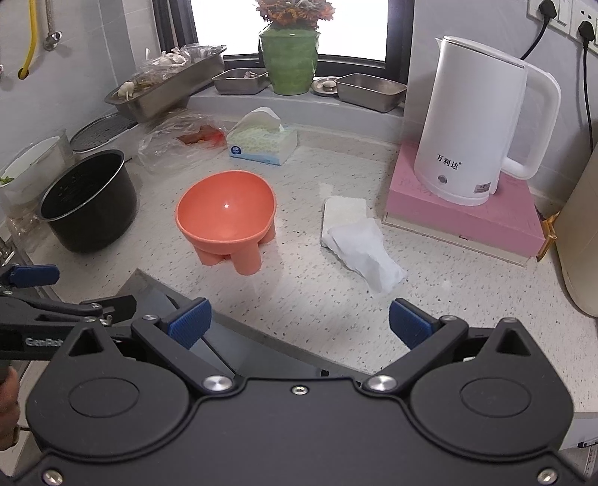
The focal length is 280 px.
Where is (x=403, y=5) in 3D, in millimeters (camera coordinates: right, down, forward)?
(229, -505, 424)

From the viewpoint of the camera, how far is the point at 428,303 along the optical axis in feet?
1.095

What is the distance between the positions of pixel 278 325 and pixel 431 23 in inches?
20.65

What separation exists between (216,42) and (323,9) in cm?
48.2

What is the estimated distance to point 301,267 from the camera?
1.261 feet

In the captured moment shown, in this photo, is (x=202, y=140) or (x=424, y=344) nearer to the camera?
(x=424, y=344)

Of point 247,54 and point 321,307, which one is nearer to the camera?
point 321,307

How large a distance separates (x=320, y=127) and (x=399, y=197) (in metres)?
0.276

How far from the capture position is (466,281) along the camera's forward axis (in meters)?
0.351

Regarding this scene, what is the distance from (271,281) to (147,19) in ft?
2.840

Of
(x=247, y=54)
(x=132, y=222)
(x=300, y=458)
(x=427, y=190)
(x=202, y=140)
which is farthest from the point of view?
(x=247, y=54)

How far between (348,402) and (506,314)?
1.287 feet

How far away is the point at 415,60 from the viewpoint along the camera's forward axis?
389mm

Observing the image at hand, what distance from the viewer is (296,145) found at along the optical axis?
0.599m

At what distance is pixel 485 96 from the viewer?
252 millimetres

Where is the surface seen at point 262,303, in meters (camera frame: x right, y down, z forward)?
(-0.046, 0.087, 0.348)

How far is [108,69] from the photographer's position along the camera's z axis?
63.6cm

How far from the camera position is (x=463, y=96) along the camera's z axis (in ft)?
0.896

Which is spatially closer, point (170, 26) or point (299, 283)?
point (299, 283)

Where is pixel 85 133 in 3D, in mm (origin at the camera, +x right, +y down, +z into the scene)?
(-634, -302, 609)

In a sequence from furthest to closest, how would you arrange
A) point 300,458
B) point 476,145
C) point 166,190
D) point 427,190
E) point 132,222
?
point 166,190
point 132,222
point 427,190
point 476,145
point 300,458

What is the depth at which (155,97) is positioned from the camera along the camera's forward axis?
550 mm

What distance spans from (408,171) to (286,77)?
32.9cm
